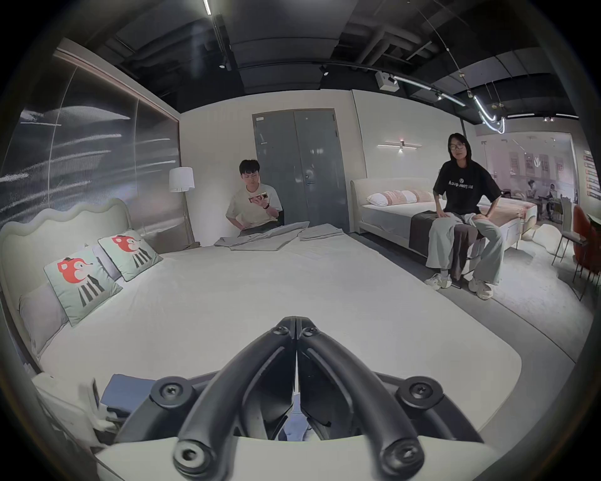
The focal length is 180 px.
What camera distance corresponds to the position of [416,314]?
358mm

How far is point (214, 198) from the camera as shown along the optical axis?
2718 mm

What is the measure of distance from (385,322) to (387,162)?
3427 mm

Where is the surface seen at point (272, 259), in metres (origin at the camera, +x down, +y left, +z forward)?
(0.088, 0.139, 0.882)

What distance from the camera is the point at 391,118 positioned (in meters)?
2.726

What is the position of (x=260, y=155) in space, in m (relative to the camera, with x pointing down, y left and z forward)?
(-1.429, 0.657, 2.686)

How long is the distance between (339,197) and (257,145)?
1.683 m

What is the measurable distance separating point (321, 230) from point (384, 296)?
2.786 ft

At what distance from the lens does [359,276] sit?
0.596 m

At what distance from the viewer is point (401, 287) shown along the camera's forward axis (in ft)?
1.589

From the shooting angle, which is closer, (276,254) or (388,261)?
(388,261)

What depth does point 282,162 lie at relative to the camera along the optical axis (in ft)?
9.065

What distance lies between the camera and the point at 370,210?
2.534 m

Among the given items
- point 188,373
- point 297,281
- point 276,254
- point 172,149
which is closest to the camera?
point 188,373

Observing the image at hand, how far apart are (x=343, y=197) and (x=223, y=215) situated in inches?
83.10

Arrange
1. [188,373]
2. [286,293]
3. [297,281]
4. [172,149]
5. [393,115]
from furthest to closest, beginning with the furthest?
[393,115] > [172,149] > [297,281] > [286,293] > [188,373]

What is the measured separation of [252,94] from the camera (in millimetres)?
2367

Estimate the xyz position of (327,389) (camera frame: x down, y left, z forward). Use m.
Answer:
(0.065, -0.012, 0.060)

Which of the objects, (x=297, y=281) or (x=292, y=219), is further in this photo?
(x=292, y=219)

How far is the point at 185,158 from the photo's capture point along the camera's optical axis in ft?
8.155

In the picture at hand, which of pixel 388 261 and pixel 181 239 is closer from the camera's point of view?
pixel 388 261

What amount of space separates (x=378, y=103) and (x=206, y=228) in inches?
160.05

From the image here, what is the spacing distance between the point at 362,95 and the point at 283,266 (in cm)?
366.7
